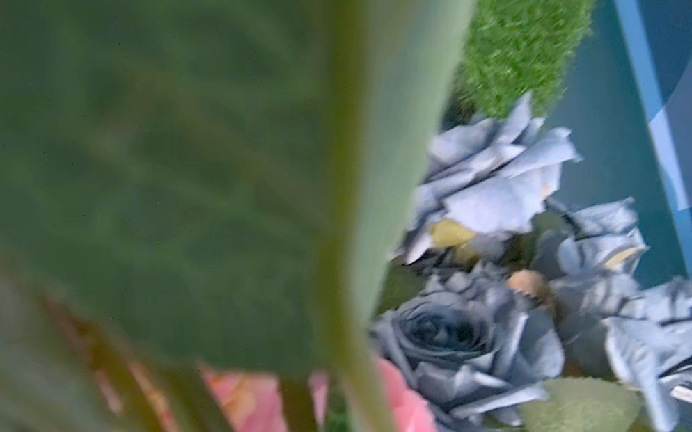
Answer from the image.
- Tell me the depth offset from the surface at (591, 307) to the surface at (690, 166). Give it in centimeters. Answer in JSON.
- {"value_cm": 35.9}
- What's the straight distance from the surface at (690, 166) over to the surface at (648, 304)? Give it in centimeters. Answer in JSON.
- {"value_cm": 45.0}
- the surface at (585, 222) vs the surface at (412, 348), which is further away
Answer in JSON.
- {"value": "surface at (585, 222)"}
